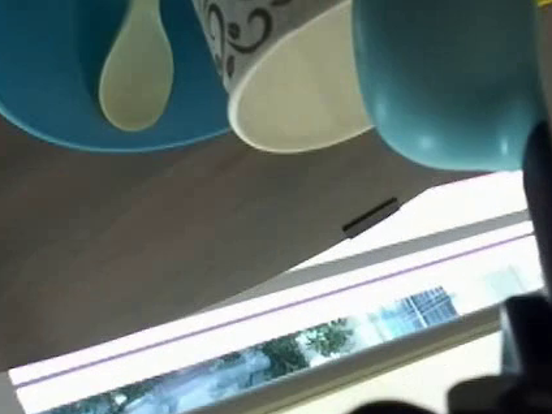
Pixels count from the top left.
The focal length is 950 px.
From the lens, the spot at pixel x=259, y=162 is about 61 centimetres away.
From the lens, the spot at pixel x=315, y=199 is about 69 centimetres away.
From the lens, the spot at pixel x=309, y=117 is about 35 centimetres away.
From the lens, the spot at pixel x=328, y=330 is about 135 centimetres away.
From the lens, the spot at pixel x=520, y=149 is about 17 centimetres away.
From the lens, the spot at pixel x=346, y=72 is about 33 centimetres away.
